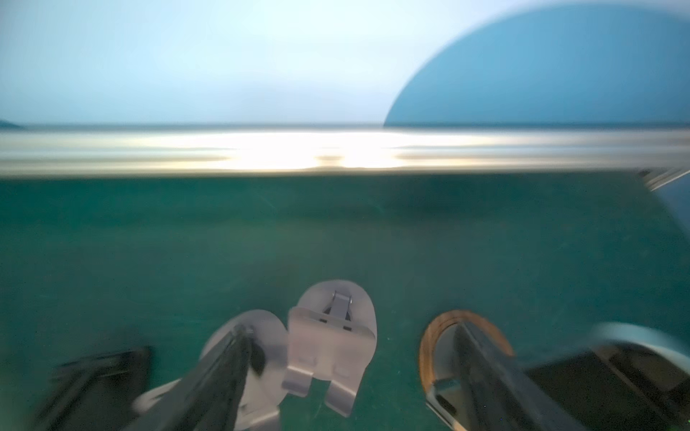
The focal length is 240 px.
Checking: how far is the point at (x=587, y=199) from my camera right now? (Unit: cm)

The point at (x=587, y=199) sits about 31.9cm away.

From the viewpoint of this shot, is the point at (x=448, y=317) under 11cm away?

no

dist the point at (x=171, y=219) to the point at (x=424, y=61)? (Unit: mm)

Estimated: 313mm.

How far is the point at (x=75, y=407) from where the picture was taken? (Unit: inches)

The point at (x=75, y=407) sits about 6.9in away.

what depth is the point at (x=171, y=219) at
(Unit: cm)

About 28.3cm from the camera.

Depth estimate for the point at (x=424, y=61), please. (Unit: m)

The depth is 0.212m.

